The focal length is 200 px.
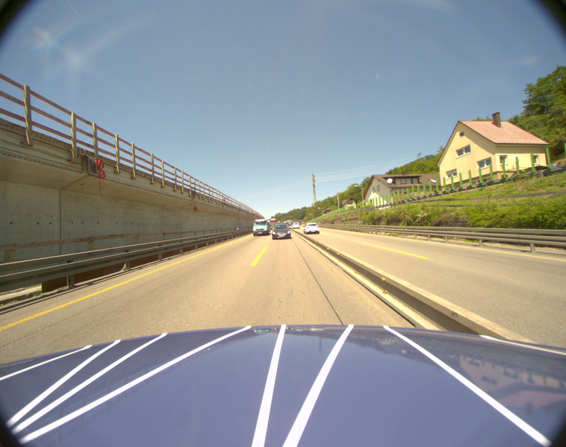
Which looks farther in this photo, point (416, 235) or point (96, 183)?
point (416, 235)

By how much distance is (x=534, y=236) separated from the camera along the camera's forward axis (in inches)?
305

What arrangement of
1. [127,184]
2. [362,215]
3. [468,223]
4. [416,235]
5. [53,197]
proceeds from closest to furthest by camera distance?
[53,197], [127,184], [468,223], [416,235], [362,215]

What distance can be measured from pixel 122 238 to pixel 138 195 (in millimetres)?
3706

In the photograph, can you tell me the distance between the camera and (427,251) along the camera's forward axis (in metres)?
9.64

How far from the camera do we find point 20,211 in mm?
7111

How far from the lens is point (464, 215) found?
12.6 meters

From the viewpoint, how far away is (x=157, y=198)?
13543mm

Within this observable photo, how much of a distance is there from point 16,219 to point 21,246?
3.12ft

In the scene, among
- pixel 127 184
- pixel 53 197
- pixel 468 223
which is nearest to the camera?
pixel 53 197

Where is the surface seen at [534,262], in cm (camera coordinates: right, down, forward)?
(861, 125, 684)

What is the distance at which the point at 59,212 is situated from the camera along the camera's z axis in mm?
8353

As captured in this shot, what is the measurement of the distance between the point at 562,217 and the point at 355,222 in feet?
69.4

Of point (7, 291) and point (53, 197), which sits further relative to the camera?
point (53, 197)

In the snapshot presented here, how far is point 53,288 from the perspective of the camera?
5579 millimetres

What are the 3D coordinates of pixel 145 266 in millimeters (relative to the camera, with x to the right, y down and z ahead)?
(-6469, 1899, 9300)

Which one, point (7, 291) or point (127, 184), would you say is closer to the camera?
point (7, 291)

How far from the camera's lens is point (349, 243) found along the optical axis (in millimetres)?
14371

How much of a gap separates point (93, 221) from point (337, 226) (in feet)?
101

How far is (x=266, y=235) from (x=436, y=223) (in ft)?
63.8

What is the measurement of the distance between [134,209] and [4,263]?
760 cm

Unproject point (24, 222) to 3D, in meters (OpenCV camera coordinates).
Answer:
(-9.41, -0.10, 7.21)

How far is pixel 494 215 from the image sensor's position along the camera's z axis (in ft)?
34.6
